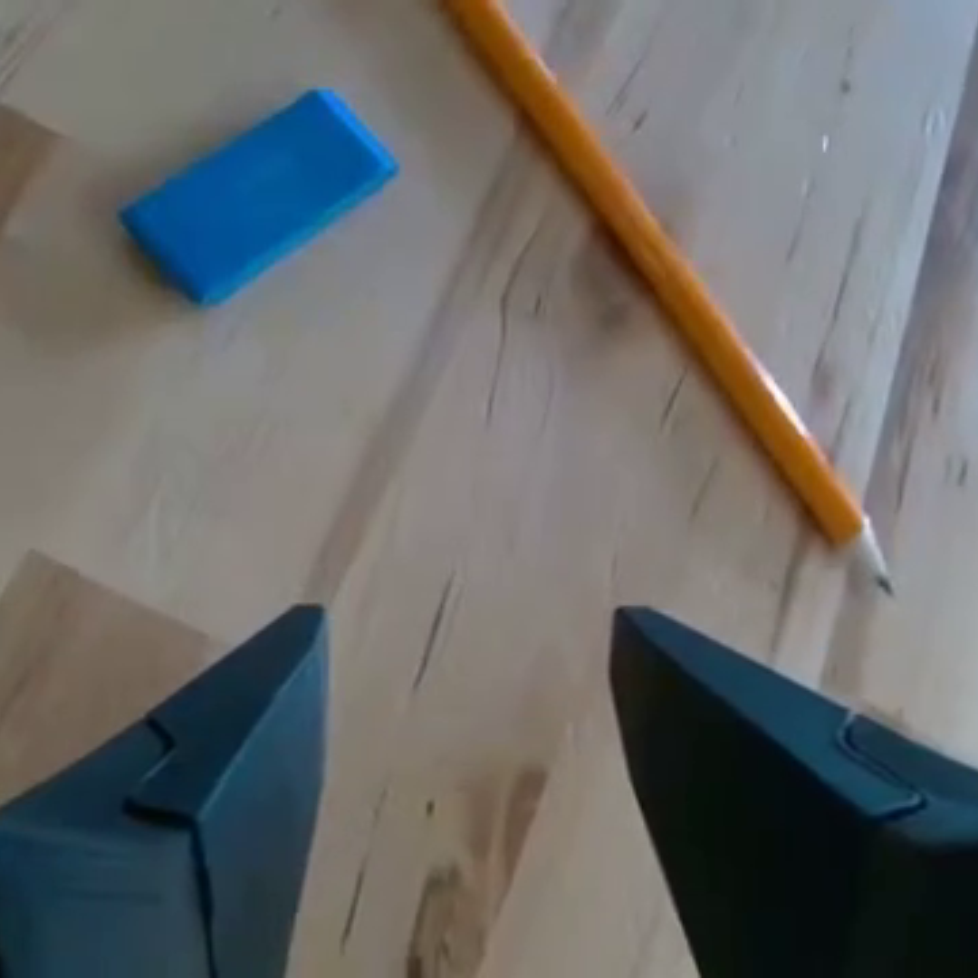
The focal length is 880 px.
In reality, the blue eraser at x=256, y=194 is 0.021 metres wide.
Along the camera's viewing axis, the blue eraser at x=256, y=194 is 0.145 metres out.
